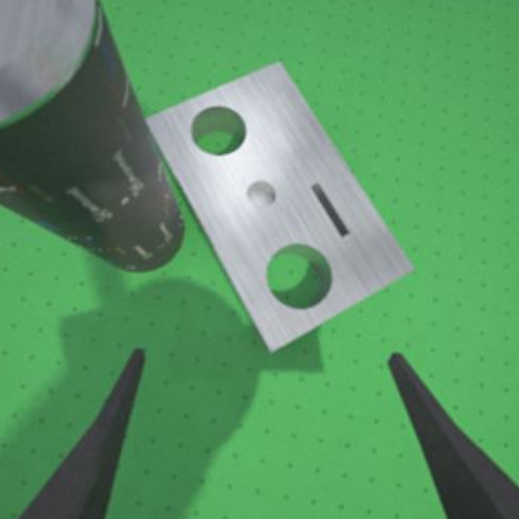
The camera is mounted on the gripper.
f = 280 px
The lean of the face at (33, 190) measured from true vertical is 0°.
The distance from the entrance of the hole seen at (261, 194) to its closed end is 0.01 meters.
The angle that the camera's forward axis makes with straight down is 15°.
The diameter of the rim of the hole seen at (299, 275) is 0.04 meters.
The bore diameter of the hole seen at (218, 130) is 0.03 meters.
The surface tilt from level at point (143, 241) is 90°.
